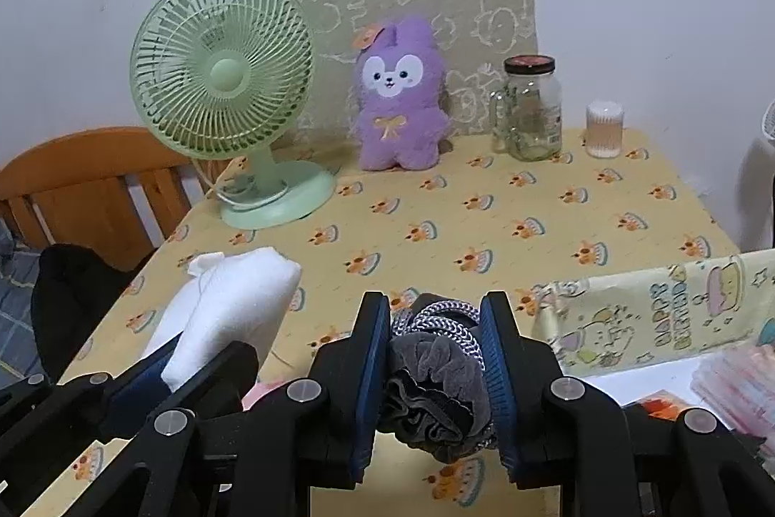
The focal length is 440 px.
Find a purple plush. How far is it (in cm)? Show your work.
Pixel: (398, 75)
Endpoints: (359, 95), (438, 92)
Apparent size = sqrt((438 - 359)^2 + (95 - 92)^2) = 79 px
True size: about 11.5 cm
Distance = focal length * true size / apparent size = 440 * 11.5 / 79 = 64.1 cm
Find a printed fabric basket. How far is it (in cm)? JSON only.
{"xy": [608, 323], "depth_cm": 25.1}
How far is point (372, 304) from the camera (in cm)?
11.3
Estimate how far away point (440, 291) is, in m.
0.404
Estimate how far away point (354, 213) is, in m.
0.554
